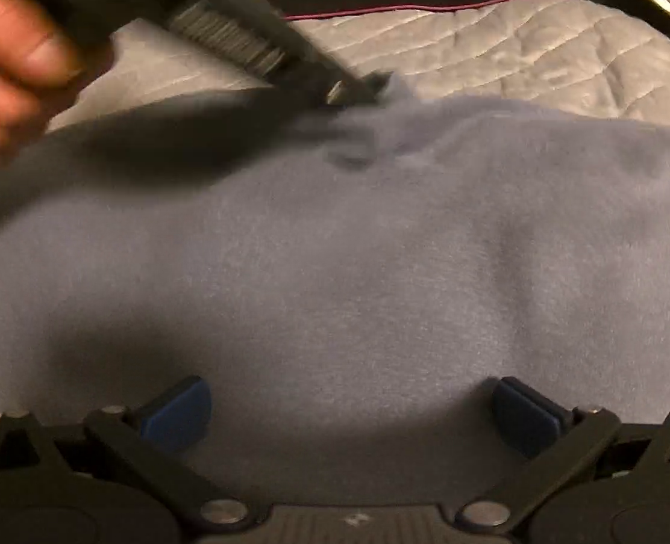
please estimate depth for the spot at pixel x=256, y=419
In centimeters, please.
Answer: 15.0
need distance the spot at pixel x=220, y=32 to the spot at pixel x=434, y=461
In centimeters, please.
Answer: 14.9
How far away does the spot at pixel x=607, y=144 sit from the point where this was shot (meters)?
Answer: 0.189
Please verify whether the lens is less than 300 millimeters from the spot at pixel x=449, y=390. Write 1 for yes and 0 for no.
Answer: 1
